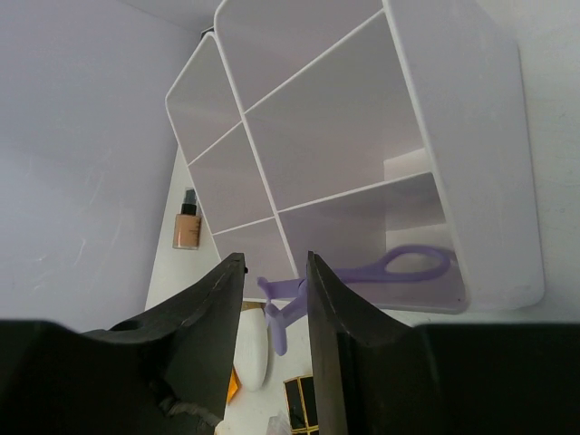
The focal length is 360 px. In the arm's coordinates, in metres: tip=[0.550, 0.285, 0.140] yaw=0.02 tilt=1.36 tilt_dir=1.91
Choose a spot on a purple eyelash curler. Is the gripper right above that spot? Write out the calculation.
Purple eyelash curler: at (375, 274)
Spot straight below the gripper: (424, 282)
Error right in the image ≈ -0.018 m
Error up in the image ≈ 0.005 m
Image right, in the arm's axes = (cos(yaw), sin(yaw)) = (cos(0.02), sin(0.02)) = (1.000, 0.020)
Image up, in the arm's axes = (-sin(yaw), cos(yaw)) = (-0.020, 1.000)
Move = error right × image right + error up × image up = -0.018 × (1.000, 0.020) + 0.005 × (-0.020, 1.000) = (-0.018, 0.005) m
New position = tip + move = (0.550, 0.285) + (-0.018, 0.005) = (0.532, 0.290) m
Length of the move = √((-0.018)² + 0.005²) = 0.019 m
Lined up (within 0.02 m)? 0.019 < 0.02, so yes
